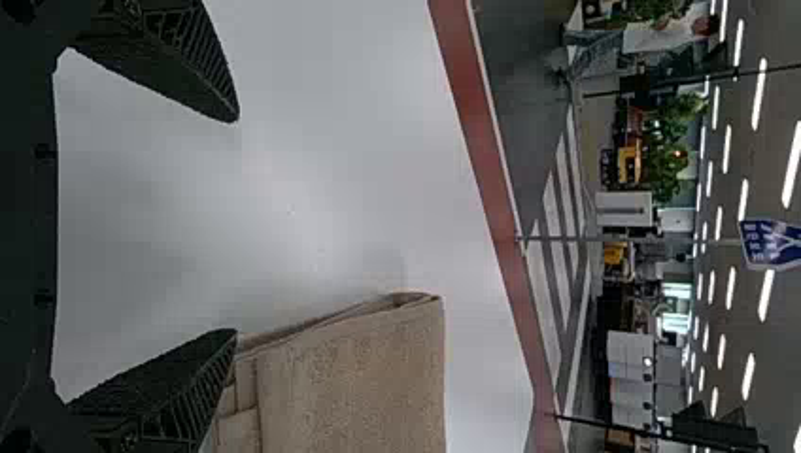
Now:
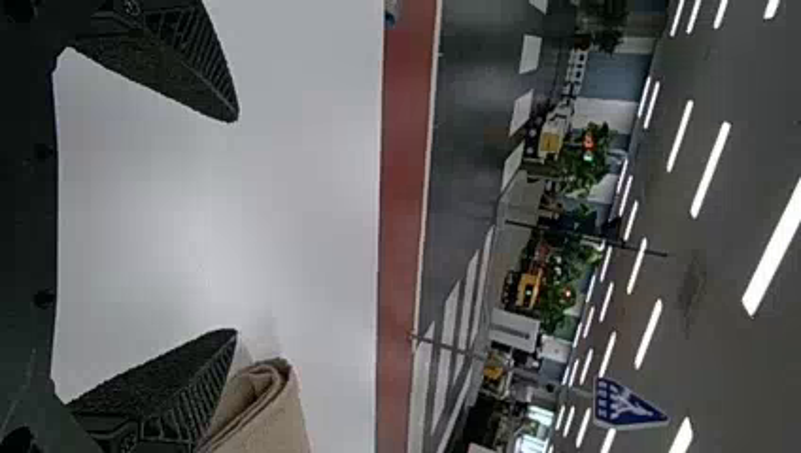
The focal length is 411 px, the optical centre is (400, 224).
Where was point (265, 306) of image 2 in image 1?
[312, 107]
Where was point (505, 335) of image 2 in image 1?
[615, 216]
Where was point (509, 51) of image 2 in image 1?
out of view
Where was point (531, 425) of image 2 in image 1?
[668, 302]
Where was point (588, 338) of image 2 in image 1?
[713, 197]
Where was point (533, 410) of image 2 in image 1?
[667, 286]
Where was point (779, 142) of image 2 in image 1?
out of view
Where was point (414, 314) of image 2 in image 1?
[514, 216]
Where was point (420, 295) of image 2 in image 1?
[513, 196]
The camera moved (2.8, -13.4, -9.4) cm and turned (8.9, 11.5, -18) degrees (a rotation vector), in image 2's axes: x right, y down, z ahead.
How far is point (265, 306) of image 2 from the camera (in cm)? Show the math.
Same point in image 1: (312, 107)
Lens distortion: small
Corrected for the turn = (312, 107) rotated by (-8.9, -11.5, 18) degrees = (260, 134)
Parallax in y = 134 - 306 = -172 px
Pixels from centre = 134 - 224 = -90 px
Depth = (focal length × move down - pixels from centre × move ahead) / parallax = (411 × (-13.4) - (-90) × (-9.4)) / (-172) = (-5507.4 - 846) / (-172) = -6353.4 / (-172) = 36.9 cm
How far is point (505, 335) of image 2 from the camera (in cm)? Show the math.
Same point in image 1: (615, 216)
Lens distortion: small
Corrected for the turn = (615, 216) rotated by (-8.9, -11.5, 18) degrees = (506, 328)
Parallax in y = 328 - 335 = -7 px, too small to triangulate
Estimated depth ≈ 730.1 cm
